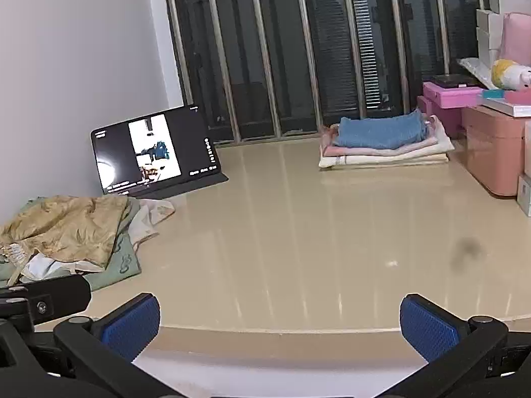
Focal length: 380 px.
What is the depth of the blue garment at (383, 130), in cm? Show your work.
Real size: about 18.9 cm
Edge pixels: (337, 136), (426, 126)
Size in the image = sqrt((426 - 337)^2 + (136 - 126)^2) = 90 px
Distance = focal length * real size / size in the image = 380 * 18.9 / 90 = 79.8 cm
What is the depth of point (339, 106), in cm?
108.0
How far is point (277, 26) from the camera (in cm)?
101.6
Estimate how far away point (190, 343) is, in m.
0.374
